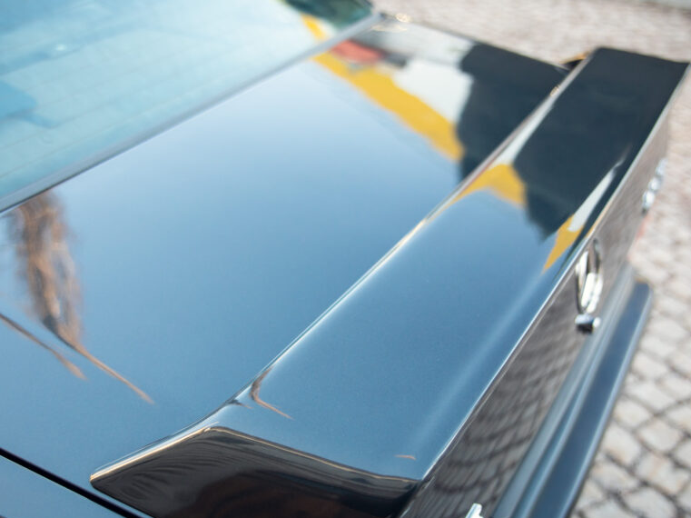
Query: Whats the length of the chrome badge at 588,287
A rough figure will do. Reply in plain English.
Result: In the real world, the longest dimension of the chrome badge at 588,287 is about 102 mm.
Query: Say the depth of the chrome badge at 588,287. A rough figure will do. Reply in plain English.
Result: From the viewpoint of this photo, the chrome badge at 588,287 is 962 mm away.
